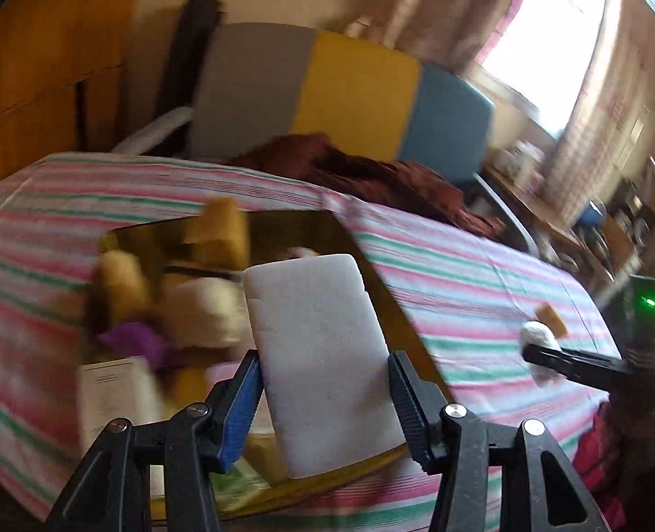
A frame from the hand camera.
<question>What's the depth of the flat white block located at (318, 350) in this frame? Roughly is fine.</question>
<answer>0.11 metres</answer>
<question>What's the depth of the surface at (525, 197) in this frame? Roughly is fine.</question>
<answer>1.08 metres</answer>
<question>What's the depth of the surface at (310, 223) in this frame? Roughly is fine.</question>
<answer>0.35 metres</answer>
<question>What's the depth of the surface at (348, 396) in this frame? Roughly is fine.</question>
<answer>0.11 metres</answer>
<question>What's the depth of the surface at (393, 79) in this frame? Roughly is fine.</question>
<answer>0.82 metres</answer>
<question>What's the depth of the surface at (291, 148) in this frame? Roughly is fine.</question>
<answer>0.58 metres</answer>
